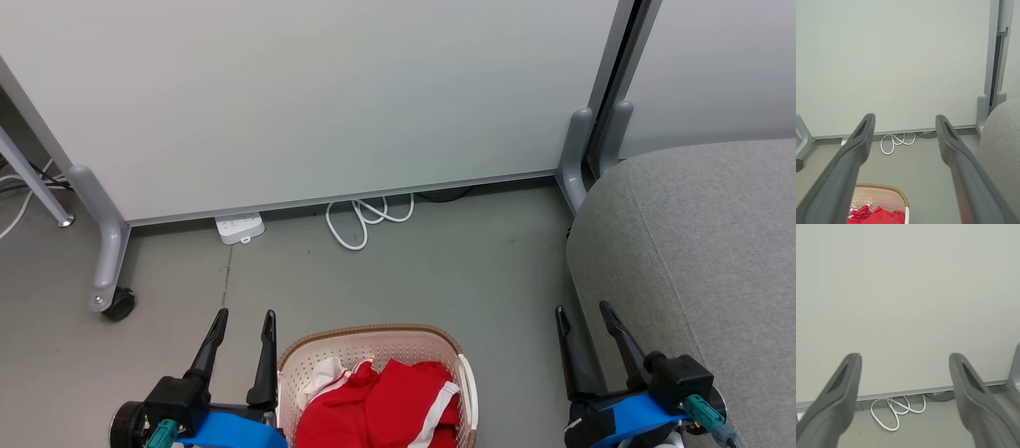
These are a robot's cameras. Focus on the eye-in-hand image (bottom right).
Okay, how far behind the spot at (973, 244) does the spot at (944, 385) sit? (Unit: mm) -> 182 mm
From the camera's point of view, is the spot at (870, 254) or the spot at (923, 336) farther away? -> the spot at (923, 336)
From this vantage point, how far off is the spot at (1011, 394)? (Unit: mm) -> 921 mm
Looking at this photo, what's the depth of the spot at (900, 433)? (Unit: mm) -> 725 mm
